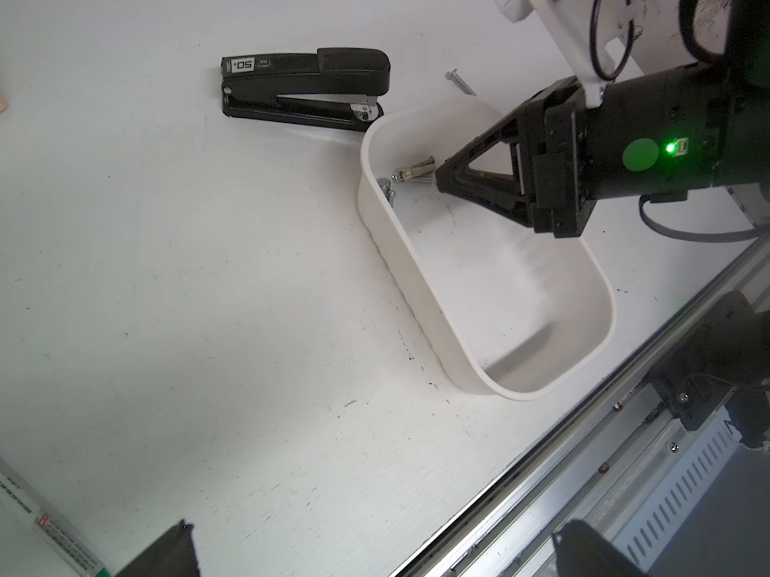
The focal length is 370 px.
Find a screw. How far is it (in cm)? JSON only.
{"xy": [452, 75], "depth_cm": 43.1}
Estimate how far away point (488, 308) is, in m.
0.36
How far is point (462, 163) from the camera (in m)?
0.27
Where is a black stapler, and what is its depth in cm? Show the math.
Position in the image: (322, 89)
Edge pixels: (222, 84), (386, 90)
Apparent size = sqrt((386 - 222)^2 + (90 - 84)^2) = 164 px
Physical size: about 14.5 cm
Depth = focal length * physical size / apparent size = 370 * 14.5 / 164 = 32.7 cm
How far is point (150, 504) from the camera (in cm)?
24.9
